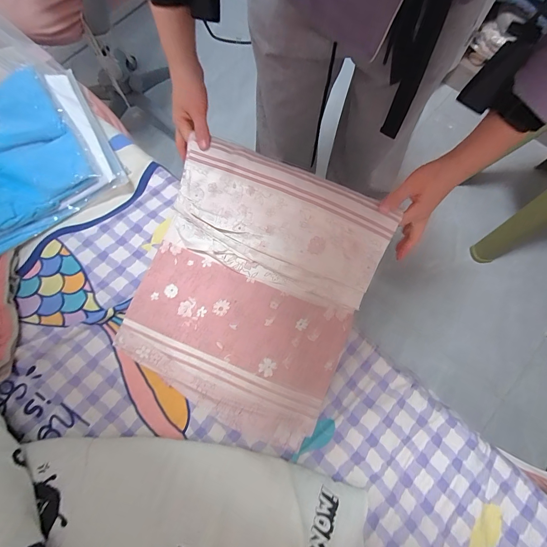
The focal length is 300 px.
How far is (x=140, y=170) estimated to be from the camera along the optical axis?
1.904 feet

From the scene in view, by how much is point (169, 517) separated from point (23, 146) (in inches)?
24.35

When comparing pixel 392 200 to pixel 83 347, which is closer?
pixel 392 200

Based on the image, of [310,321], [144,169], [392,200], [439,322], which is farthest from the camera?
[439,322]

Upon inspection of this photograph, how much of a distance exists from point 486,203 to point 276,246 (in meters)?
1.006

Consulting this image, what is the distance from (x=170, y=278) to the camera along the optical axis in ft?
1.648

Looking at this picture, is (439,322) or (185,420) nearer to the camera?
(185,420)

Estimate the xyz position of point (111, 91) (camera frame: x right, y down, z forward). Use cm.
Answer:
(-62.9, -70.8, 121.5)

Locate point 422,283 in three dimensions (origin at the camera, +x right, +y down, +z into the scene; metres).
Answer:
(0.557, 0.037, 1.120)

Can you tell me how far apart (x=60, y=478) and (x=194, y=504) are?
0.179m

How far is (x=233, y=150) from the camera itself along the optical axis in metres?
0.485

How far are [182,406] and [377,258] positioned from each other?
376 millimetres

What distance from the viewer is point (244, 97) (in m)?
1.372

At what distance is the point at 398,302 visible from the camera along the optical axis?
1.107 m

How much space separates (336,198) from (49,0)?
2.703 ft

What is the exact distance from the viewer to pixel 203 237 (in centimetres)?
51.0

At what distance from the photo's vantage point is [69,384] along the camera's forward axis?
18.43 inches

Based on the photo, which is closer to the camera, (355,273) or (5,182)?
(355,273)

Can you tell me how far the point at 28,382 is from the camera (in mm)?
469

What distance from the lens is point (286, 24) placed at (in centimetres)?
46.9

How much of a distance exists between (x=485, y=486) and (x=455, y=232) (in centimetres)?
91.5

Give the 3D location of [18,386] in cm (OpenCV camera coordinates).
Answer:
(-38.8, 17.2, 46.8)

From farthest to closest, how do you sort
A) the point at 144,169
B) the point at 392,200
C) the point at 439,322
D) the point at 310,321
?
1. the point at 439,322
2. the point at 144,169
3. the point at 310,321
4. the point at 392,200
